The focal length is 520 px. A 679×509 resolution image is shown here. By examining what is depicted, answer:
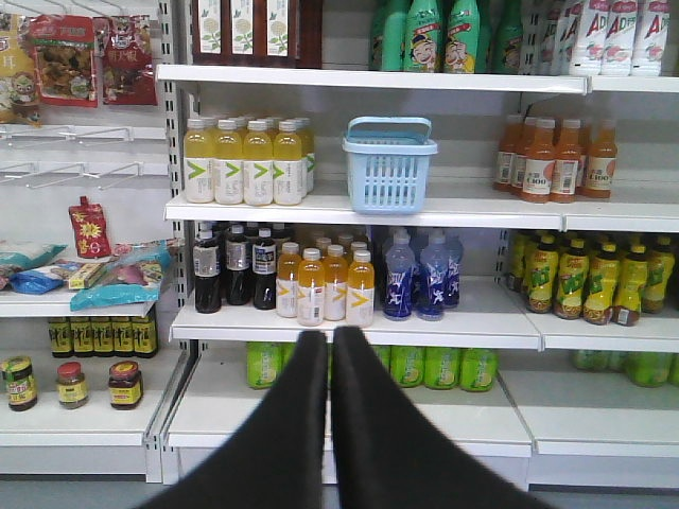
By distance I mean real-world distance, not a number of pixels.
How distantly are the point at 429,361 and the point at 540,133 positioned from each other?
25.83 inches

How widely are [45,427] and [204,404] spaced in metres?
0.369

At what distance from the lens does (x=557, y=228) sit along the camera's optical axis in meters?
1.176

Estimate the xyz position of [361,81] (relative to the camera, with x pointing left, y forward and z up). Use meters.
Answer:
(-0.070, 1.075, 0.310)

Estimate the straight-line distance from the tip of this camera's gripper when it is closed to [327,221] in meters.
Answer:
1.045

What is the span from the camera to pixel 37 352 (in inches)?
62.03

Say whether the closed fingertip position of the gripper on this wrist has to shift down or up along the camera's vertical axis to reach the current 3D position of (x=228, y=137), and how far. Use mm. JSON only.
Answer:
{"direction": "up", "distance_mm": 236}

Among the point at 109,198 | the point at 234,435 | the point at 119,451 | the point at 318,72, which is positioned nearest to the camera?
the point at 234,435

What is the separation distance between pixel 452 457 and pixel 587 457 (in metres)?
1.463

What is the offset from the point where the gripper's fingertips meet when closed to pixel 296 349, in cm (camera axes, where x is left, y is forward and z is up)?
(0.6, -1.9, 0.7)

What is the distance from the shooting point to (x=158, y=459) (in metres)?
1.299

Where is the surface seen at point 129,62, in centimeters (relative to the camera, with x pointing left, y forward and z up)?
(50.0, 134.3, 43.4)

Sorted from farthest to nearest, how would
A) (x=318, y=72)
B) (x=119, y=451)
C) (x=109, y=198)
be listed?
(x=109, y=198) > (x=119, y=451) > (x=318, y=72)

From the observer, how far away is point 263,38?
1099 millimetres

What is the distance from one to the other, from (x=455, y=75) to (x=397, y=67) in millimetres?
138

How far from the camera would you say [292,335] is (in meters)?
1.253

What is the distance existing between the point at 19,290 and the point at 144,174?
0.427m

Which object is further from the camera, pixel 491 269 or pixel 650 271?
pixel 491 269

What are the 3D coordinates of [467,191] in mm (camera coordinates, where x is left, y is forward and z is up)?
(-367, 1377, 108)

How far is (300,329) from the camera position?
1.250m

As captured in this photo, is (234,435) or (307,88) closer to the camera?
(234,435)

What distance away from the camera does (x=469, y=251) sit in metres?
1.569

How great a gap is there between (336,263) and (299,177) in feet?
0.747

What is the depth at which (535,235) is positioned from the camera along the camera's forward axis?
1369mm

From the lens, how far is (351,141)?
3.688 ft

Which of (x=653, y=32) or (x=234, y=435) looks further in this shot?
(x=653, y=32)

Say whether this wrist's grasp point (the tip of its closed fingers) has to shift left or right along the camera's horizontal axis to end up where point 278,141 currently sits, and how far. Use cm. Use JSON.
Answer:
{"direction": "left", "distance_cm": 10.6}
